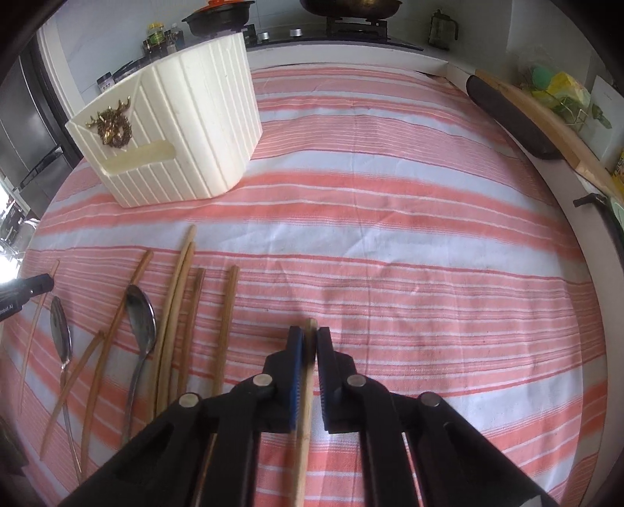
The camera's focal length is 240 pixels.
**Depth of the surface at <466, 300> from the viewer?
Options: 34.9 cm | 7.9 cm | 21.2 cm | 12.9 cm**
12.9 cm

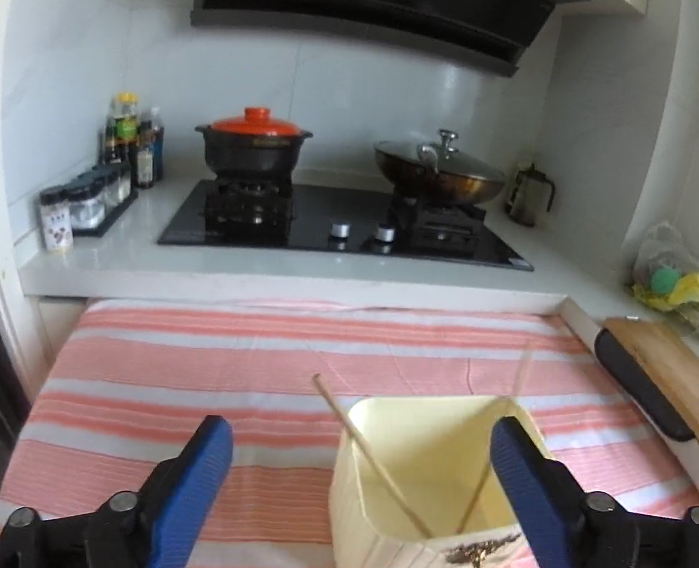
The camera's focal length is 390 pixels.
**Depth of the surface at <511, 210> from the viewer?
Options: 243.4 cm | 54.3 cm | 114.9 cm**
114.9 cm

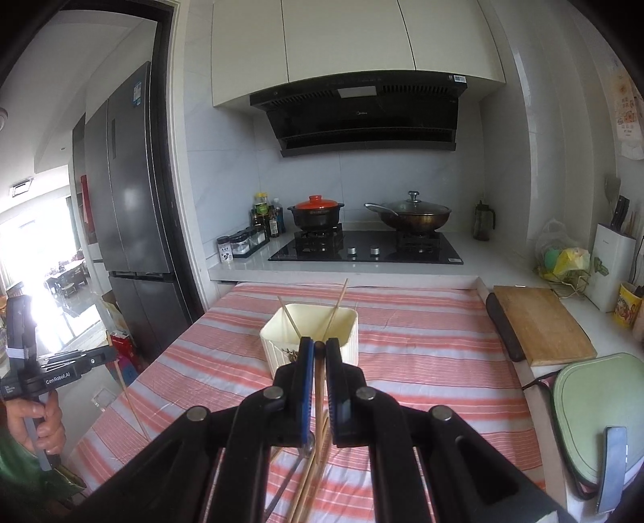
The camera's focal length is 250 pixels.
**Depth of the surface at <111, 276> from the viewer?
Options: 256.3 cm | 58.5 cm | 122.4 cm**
122.4 cm

